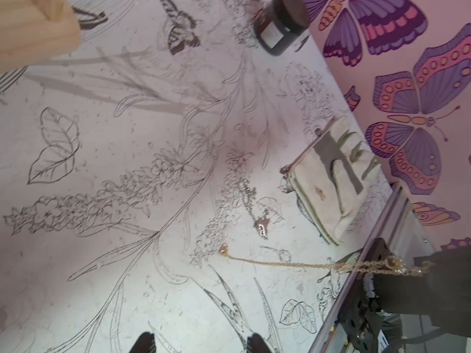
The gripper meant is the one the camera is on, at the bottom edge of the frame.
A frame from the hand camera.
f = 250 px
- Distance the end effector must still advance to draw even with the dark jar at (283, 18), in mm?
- Estimated 395 mm.
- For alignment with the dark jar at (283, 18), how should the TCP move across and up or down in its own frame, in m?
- Move 0.122 m right and 0.152 m up.
